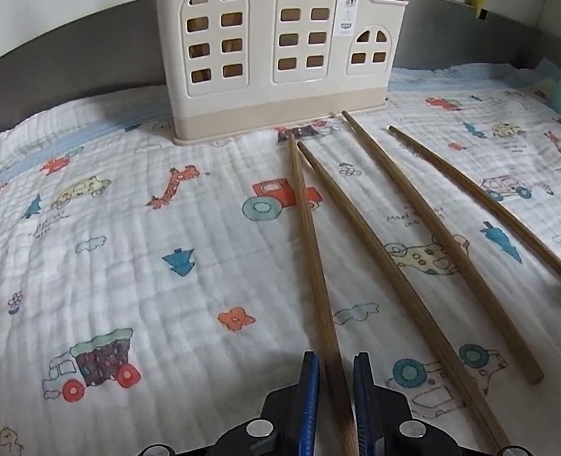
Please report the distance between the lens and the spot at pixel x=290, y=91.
244 mm
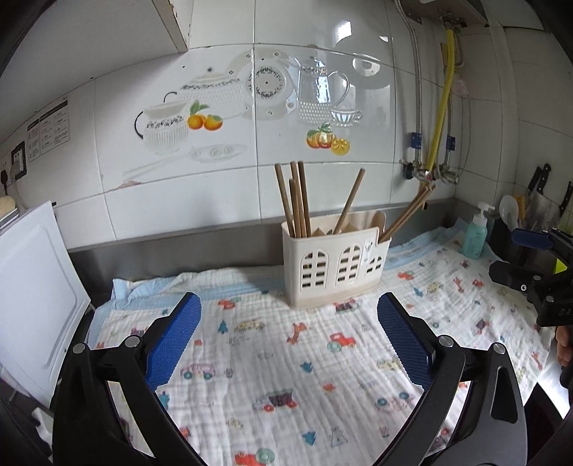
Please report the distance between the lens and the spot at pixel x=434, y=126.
469 mm
